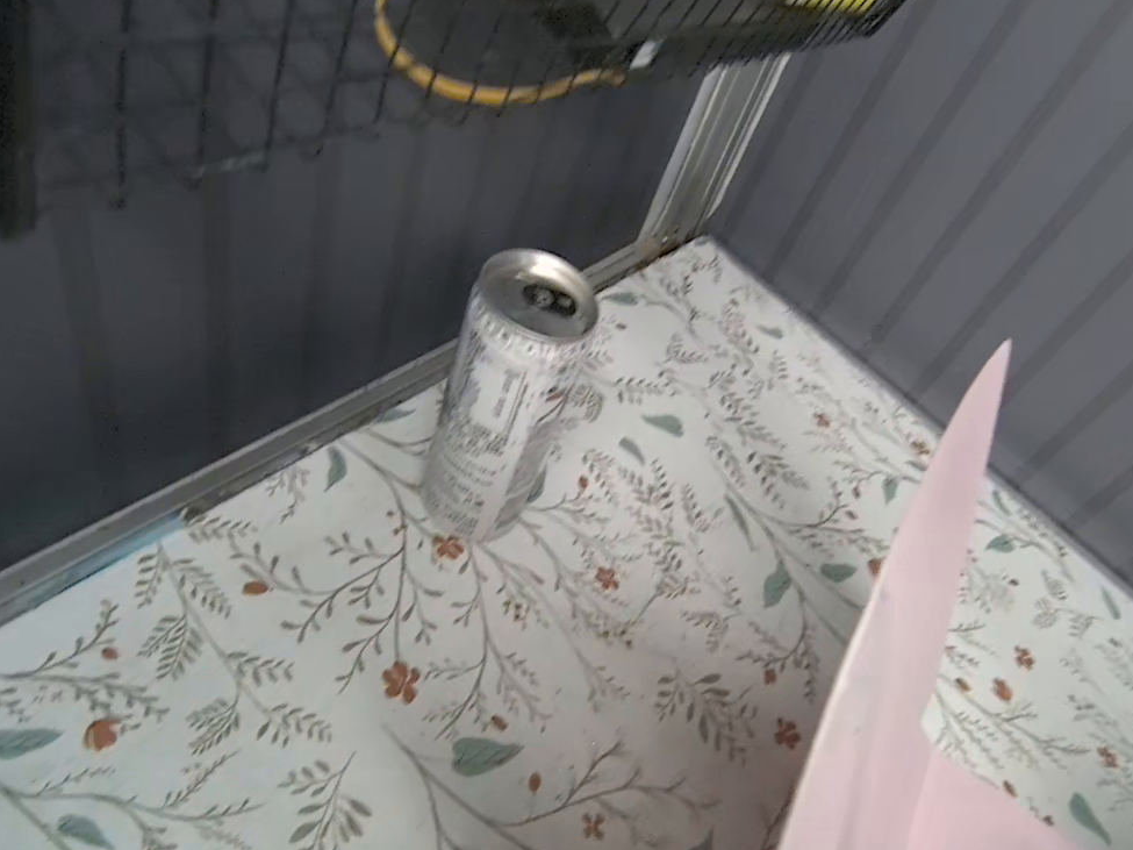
> The silver can is how far from the camera, in centimetres? Roughly is fine.
The depth is 33 cm.
> What size is the silver can along its longest edge, in centimetres? Roughly is fine.
I'd put the silver can at 14 cm.
> would the silver can be more than 7.8 cm across
Write 1 for yes and 0 for no.
0
